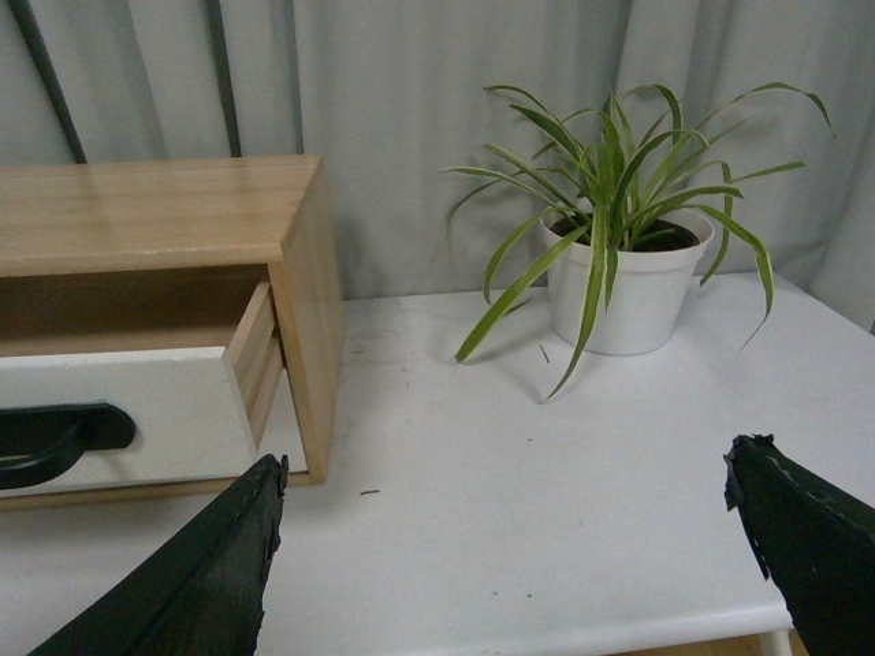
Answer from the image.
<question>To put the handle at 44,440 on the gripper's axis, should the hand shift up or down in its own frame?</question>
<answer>down</answer>
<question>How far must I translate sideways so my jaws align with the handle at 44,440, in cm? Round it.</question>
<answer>20 centimetres left</answer>
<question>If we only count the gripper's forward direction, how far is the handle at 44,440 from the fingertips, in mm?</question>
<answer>120 millimetres</answer>
